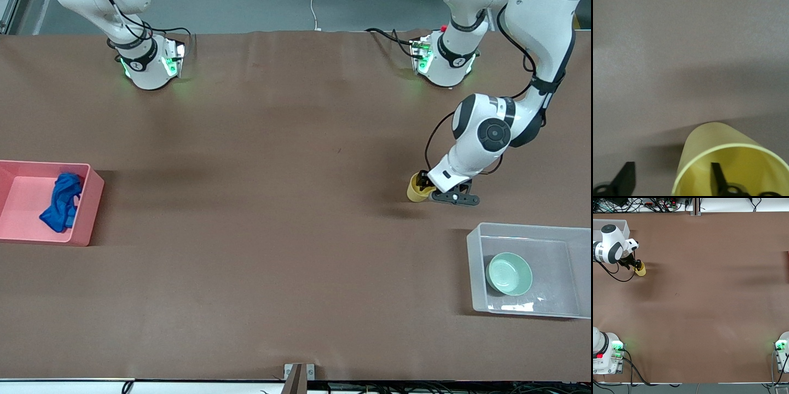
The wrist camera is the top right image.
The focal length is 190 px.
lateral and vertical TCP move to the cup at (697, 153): Right 1.8 cm / up 4.1 cm.
